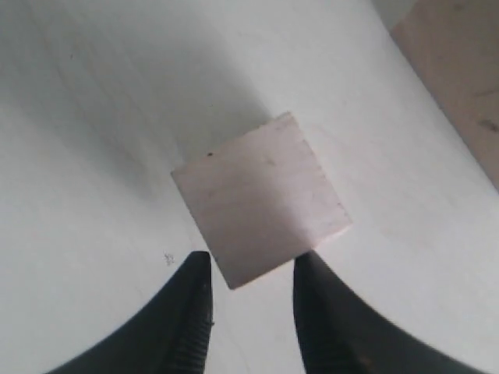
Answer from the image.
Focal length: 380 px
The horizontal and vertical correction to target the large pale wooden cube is 0.1 inches to the right and 1.0 inches up.
